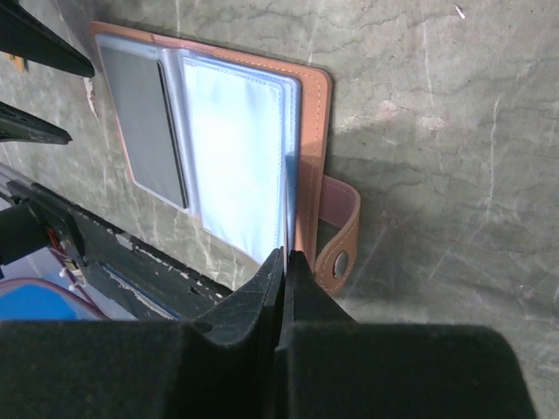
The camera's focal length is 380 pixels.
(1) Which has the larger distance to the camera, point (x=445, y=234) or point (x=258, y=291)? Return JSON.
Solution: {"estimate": "point (x=445, y=234)"}
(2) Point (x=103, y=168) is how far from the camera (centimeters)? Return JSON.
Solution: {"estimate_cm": 31.6}
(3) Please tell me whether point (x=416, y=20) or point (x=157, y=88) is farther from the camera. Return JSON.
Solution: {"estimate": "point (x=157, y=88)"}
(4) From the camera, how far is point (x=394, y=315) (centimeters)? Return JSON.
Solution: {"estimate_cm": 16.4}
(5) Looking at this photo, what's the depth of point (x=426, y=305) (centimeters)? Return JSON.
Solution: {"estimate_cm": 14.9}
